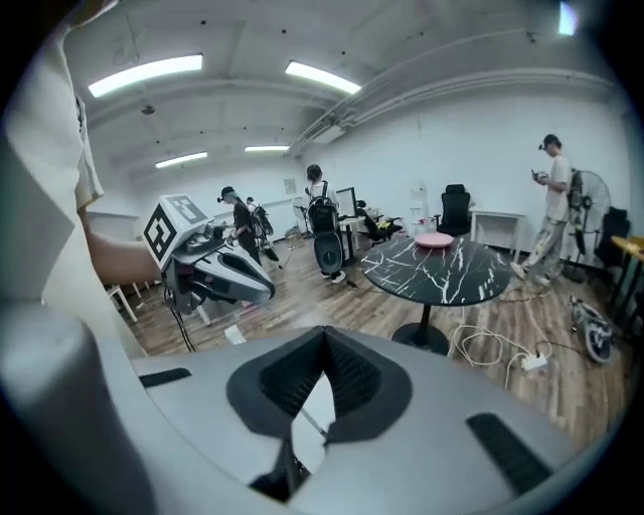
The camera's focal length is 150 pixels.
front-most of point (215, 308), point (392, 169) = point (215, 308)
distance between point (320, 145) and point (293, 158) = 1.27 meters
point (378, 332) range from camera = 1.14 meters
less depth (point (293, 158) vs point (322, 125)) = point (322, 125)
estimated depth of point (320, 145) = 4.19 meters
direct distance point (215, 308)–point (378, 332) = 2.11 meters
depth of point (363, 199) = 3.68 meters
